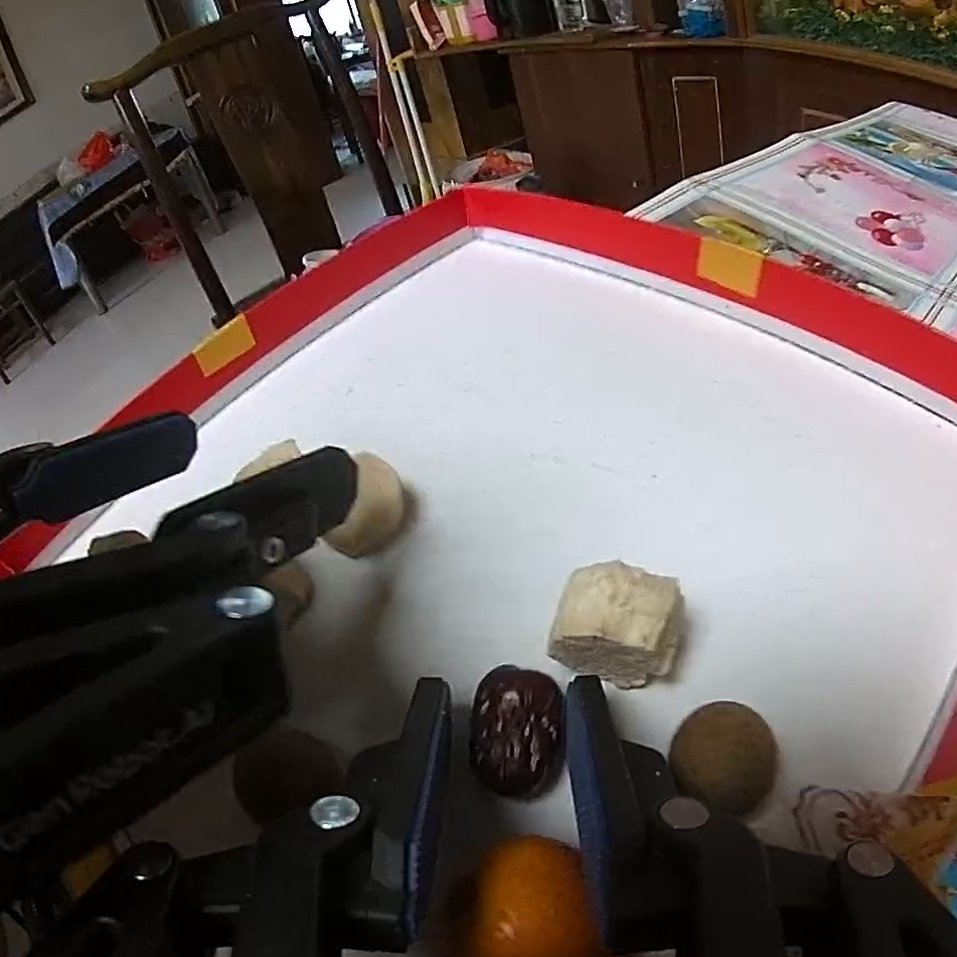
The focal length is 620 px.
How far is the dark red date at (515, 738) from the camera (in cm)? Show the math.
Real span ≈ 2.6 cm
Edges: (511, 798), (521, 668)
Apparent span = √((521 - 511)² + (798 - 668)²) = 130 px
Distance = focal length × real span / apparent span = 620 × 2.6 / 130 = 12.4 cm
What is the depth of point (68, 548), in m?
0.195
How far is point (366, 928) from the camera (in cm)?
6.2
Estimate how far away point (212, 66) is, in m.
0.708
